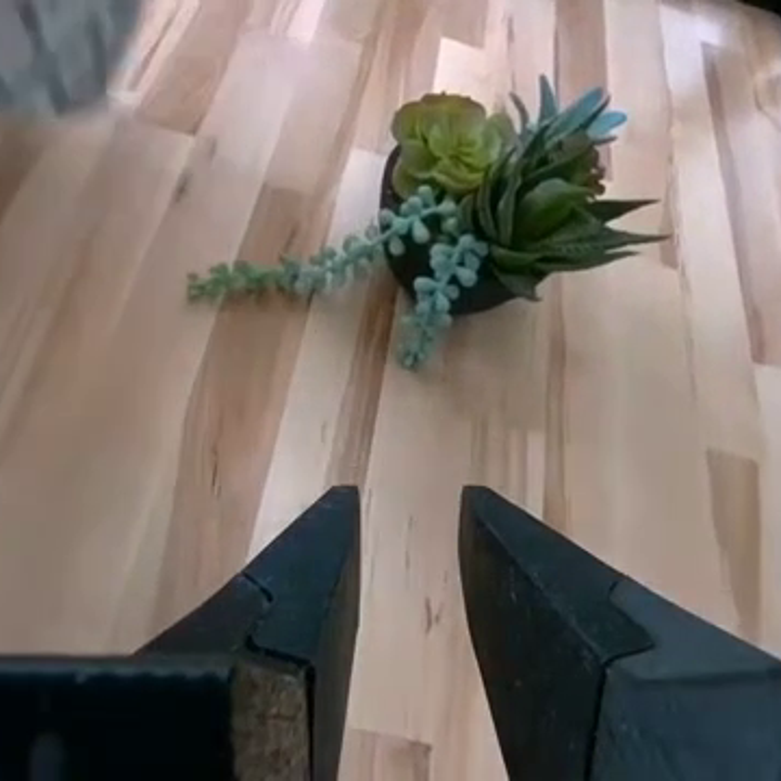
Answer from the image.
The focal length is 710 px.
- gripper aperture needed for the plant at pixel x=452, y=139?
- 5.2 centimeters.
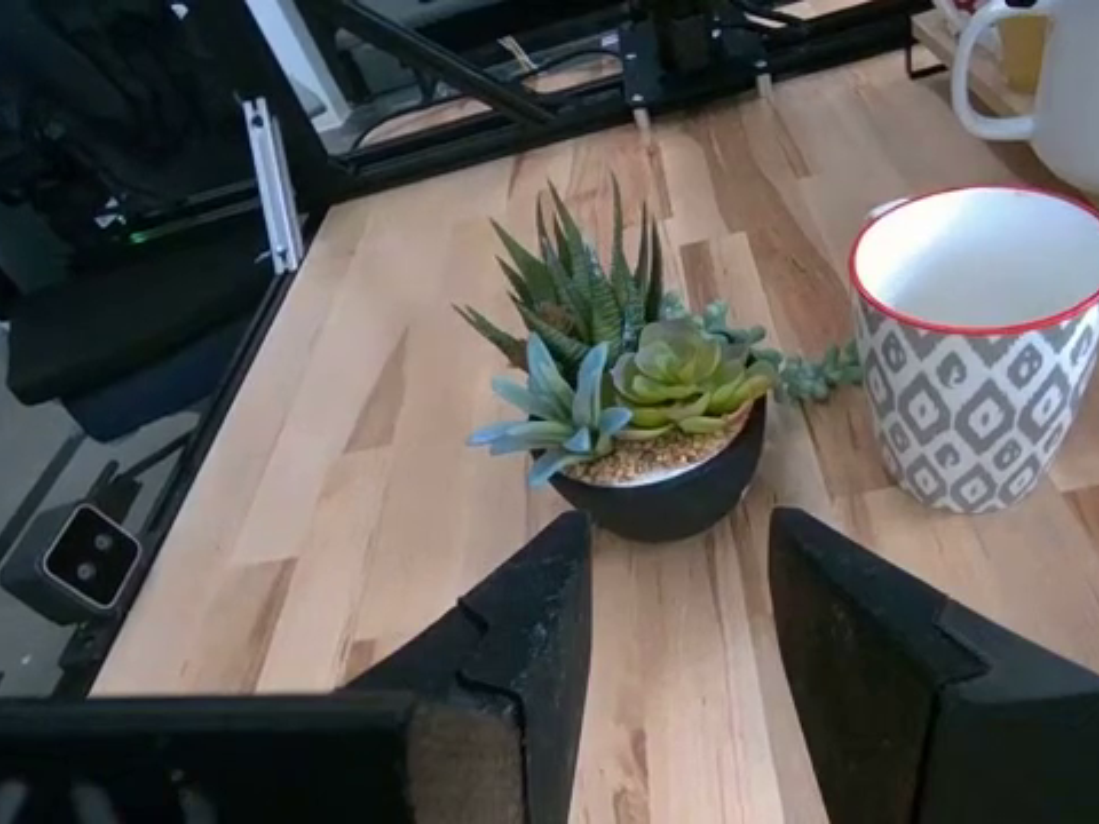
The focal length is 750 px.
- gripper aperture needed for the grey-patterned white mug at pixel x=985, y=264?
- 7.7 centimeters.
